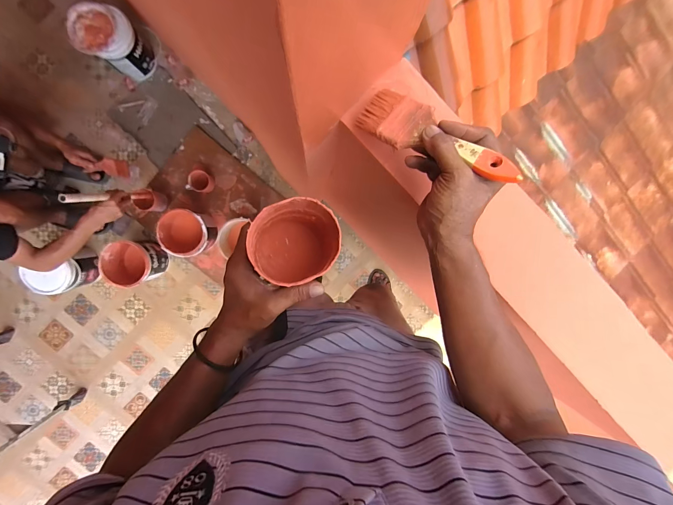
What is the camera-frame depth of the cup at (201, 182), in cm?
128.4
